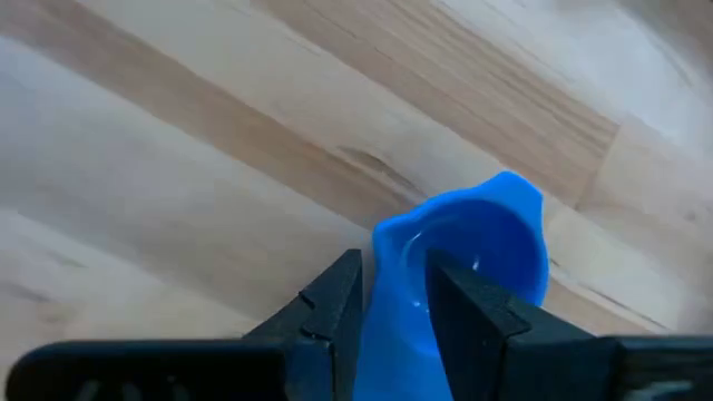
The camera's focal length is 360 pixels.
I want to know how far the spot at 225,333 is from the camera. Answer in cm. Approx. 12.1 centimetres.
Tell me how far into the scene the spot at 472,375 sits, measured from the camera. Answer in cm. Approx. 7.2 centimetres.
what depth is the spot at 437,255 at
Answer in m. Approx. 0.100 metres.
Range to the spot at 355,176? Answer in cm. Approx. 12.3 centimetres.
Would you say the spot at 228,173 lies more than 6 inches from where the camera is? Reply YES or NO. NO.
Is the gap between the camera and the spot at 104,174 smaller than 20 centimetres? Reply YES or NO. YES.
